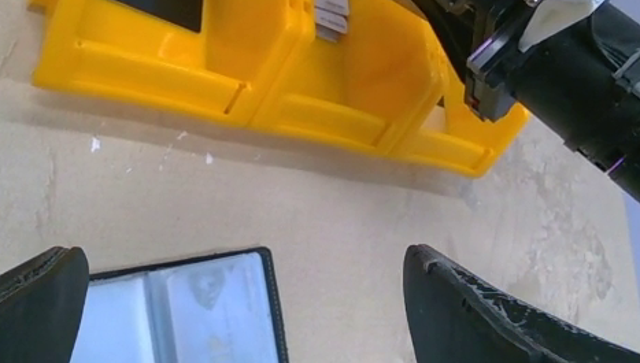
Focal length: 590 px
Operator: I'm checking: pixel 213,166 further than 50 cm from the camera? Reply YES or NO.
Robot: NO
Operator: quick q: pixel 468,32 under 20 cm from the cam? Reply YES or NO.
Robot: NO
Operator: Say the depth of the tray seen at 151,86.
Robot: Its depth is about 29.0 cm.
Operator: How far does pixel 543,240 lie from the point of view of this shot?
Robot: It's about 61.1 cm away.
Operator: Compute the depth of pixel 573,199 in camera coordinates.
Robot: Roughly 67.8 cm.
Operator: please estimate depth for pixel 181,191
Robot: Estimated at 33.2 cm.
